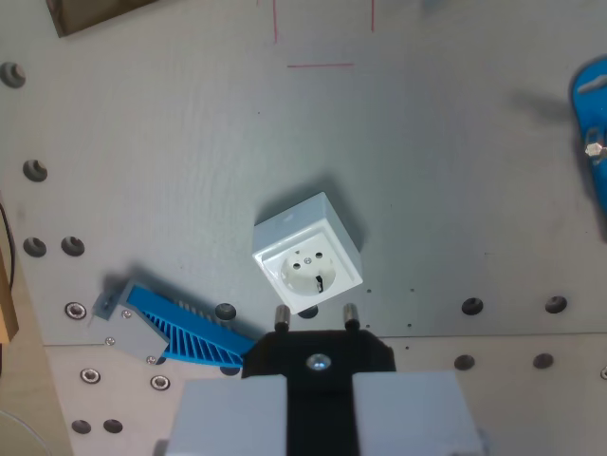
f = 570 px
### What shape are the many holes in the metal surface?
Round

### what's the real distance the white socket at (307, 253) to the spot at (208, 294)
(in cm) Return JSON.
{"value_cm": 10.8}

### Estimate the distance between the camera and the spot at (112, 17). (in cm) Return JSON.
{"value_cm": 37.8}

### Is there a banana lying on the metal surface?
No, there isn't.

### Given the spot at (208, 294) and the spot at (97, 37), return the one farther from the camera. Return JSON.
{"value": "spot at (208, 294)"}

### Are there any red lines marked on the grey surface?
Yes, there are a few thin red lines near the top.

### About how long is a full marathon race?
About 42 kilometres

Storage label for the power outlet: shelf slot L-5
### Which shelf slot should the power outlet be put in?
The power outlet should go in shelf slot L-5.

